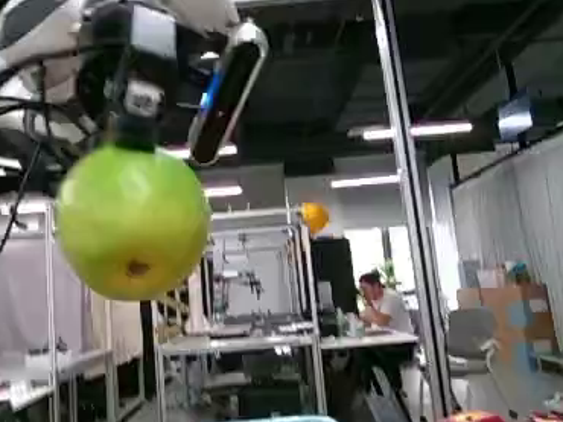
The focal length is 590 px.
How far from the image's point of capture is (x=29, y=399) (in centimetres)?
260.0

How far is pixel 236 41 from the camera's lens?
35.5cm

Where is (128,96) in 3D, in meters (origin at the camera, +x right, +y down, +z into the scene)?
(-0.089, -0.066, 0.333)

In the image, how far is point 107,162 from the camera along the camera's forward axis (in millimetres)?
331

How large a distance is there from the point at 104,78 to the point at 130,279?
146 mm

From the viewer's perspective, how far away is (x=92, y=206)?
0.32m

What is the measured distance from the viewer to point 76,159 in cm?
49.6

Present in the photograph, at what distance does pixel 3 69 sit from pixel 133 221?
19.7 centimetres

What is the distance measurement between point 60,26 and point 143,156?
126 millimetres

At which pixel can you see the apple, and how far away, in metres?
(134,221), 0.321 metres

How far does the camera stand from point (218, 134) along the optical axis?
39.5 cm

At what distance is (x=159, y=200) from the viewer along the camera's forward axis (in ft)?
1.08

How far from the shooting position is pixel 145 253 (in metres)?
0.33

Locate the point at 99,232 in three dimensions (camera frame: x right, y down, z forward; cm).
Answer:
(-10.1, 1.2, 32.1)
